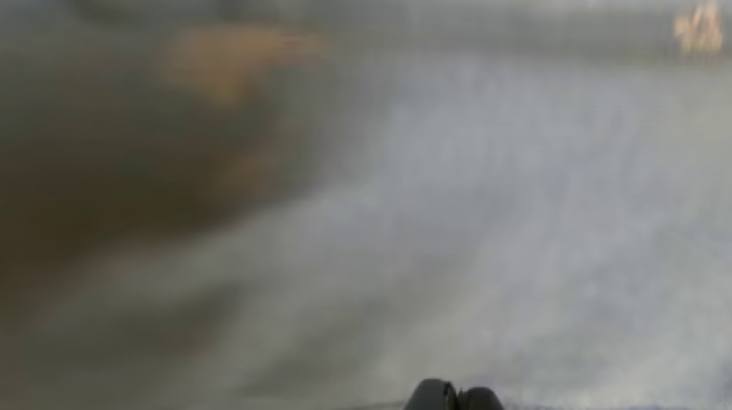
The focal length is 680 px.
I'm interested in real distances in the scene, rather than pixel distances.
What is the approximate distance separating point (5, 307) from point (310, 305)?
0.192 ft

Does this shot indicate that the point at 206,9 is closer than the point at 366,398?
Yes

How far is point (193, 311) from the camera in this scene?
148 millimetres

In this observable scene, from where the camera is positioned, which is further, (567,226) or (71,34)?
(567,226)

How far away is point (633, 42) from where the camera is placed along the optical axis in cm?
15.3

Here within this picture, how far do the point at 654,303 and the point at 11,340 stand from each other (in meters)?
0.14

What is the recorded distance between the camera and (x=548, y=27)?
14.9 centimetres

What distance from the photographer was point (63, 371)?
146 millimetres

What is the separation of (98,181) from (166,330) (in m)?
0.03

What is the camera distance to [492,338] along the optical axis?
0.528 feet

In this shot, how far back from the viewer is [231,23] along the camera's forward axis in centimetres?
13.8

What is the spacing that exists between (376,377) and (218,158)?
0.200 feet

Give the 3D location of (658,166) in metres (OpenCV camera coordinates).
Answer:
(0.073, -0.010, 0.160)

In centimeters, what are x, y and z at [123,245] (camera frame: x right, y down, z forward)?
(-4.8, 0.8, 14.3)

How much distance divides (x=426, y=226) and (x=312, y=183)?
27mm

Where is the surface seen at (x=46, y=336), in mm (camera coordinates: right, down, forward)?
(-62, 26, 144)

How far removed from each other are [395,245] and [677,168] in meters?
0.07

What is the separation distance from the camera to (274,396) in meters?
0.15

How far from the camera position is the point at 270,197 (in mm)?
146

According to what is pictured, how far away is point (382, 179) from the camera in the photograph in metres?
0.15

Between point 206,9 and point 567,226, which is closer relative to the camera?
point 206,9
